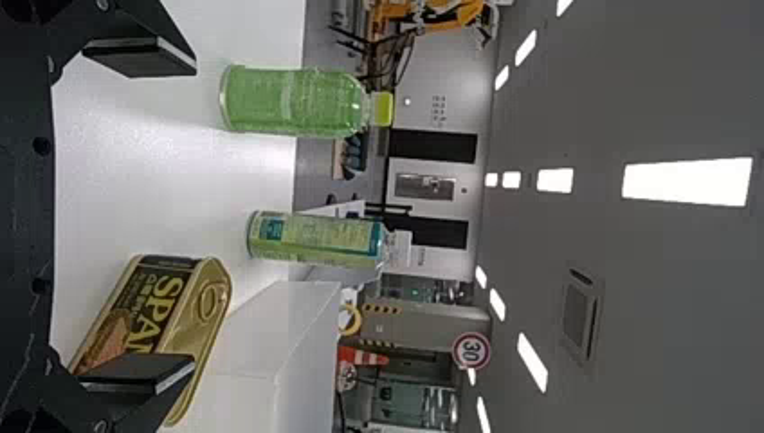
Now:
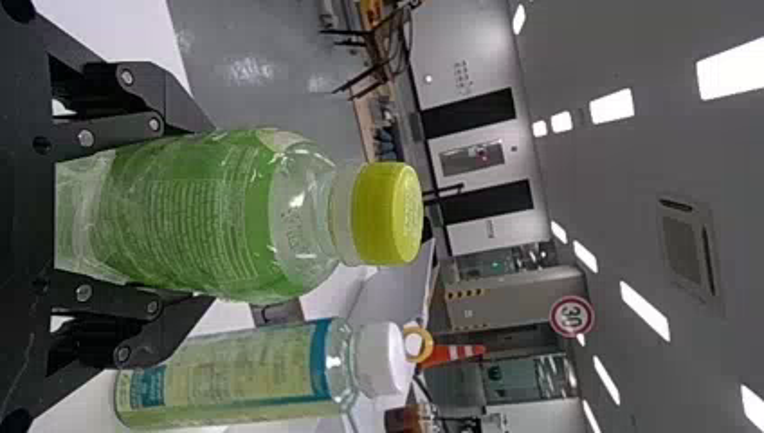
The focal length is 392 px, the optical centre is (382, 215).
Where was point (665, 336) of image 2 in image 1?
[542, 388]
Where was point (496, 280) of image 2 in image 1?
[413, 305]
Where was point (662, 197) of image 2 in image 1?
[571, 267]
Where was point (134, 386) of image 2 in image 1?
[263, 227]
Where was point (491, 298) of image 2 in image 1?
[403, 320]
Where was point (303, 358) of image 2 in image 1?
[367, 233]
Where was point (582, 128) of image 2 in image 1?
[527, 191]
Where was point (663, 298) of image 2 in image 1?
[550, 354]
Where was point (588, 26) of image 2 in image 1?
[556, 105]
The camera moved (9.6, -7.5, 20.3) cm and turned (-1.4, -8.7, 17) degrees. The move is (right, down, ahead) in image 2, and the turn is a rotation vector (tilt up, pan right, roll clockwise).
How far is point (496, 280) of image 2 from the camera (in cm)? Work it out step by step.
Same point in image 1: (413, 305)
Lens distortion: small
Corrected for the turn = (413, 305) rotated by (1.4, 8.7, -17) degrees = (497, 275)
Disparity in y = 275 - 280 = -5 px, too small to triangulate
Depth ≈ 809.2 cm
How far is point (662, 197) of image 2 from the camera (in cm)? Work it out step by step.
Same point in image 1: (571, 267)
Lens distortion: small
Corrected for the turn = (571, 267) rotated by (1.4, 8.7, -17) degrees = (656, 190)
Disparity in y = 190 - 197 = -7 px, too small to triangulate
Depth ≈ 363.8 cm
